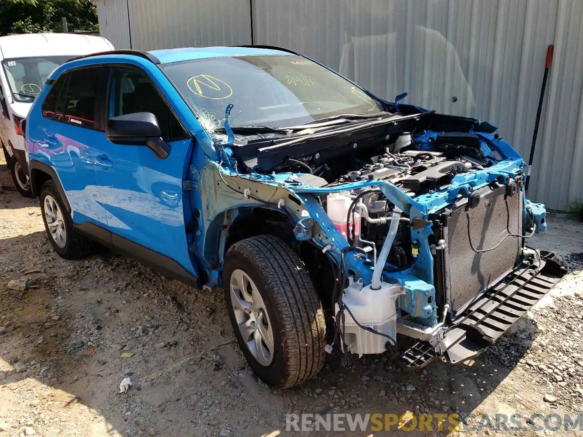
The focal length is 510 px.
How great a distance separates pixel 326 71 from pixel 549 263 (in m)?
2.36

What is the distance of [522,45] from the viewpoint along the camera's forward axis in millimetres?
5904

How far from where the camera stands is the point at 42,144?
487 centimetres

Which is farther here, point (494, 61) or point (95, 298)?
point (494, 61)

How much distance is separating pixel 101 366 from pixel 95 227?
1405mm

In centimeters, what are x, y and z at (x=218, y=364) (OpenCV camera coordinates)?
(-48, 97, 338)

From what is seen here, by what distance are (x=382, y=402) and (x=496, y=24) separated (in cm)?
493

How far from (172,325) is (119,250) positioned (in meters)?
0.82

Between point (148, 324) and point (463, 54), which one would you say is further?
point (463, 54)

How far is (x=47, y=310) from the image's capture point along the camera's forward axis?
4240 mm

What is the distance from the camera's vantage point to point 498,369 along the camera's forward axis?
3190 millimetres

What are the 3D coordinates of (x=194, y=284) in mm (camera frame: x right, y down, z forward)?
(-662, 447, 3495)

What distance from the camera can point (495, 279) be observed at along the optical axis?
3179mm

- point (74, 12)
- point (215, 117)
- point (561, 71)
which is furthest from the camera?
point (74, 12)

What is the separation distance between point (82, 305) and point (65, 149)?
1362 millimetres

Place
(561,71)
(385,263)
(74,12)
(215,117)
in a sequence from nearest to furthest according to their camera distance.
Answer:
(385,263) → (215,117) → (561,71) → (74,12)

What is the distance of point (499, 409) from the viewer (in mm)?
2868

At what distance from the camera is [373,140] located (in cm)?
385

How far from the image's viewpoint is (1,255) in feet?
17.8

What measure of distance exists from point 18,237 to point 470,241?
17.0 feet

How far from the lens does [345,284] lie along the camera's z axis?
2599mm

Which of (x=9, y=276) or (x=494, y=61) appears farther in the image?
(x=494, y=61)

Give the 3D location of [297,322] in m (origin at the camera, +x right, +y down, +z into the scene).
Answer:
(0.03, 0.55, 2.69)
